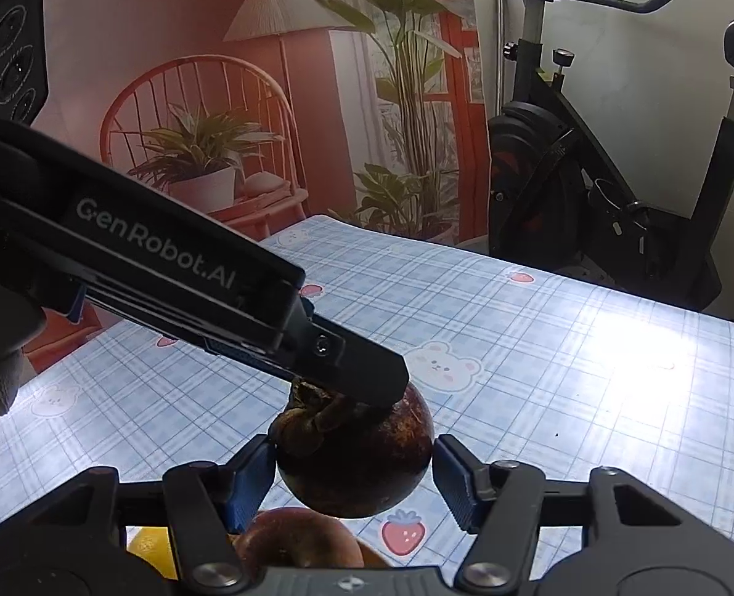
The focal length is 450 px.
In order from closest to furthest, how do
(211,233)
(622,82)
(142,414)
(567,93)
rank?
(211,233) → (142,414) → (622,82) → (567,93)

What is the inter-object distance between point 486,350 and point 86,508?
0.336 metres

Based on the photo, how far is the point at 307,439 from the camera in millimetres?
126

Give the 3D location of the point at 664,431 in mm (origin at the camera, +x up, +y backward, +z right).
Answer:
(-88, -260, 207)

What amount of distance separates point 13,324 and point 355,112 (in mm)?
979

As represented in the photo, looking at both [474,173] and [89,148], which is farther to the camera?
[474,173]

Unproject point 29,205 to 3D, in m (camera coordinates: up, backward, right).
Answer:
(0.018, -0.067, -0.061)

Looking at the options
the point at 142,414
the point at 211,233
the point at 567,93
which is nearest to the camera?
the point at 211,233

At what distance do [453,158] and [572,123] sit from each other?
319mm

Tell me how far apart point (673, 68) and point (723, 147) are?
0.450m

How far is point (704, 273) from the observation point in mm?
798

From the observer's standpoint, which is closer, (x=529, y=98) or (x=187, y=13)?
(x=187, y=13)

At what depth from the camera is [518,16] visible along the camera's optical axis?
4.132 feet

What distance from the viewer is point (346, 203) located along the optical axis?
1.062 metres

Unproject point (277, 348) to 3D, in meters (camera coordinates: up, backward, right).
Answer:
(-0.011, -0.095, -0.019)

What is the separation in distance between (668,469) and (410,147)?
95.9 centimetres

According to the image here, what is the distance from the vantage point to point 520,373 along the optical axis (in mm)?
339

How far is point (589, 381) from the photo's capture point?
1.044 feet

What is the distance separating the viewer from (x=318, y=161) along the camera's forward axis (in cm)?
99.1

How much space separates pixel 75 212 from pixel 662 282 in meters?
1.073

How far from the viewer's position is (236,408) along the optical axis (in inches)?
13.63

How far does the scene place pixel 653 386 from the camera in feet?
0.978

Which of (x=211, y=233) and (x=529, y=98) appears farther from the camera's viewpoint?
(x=529, y=98)
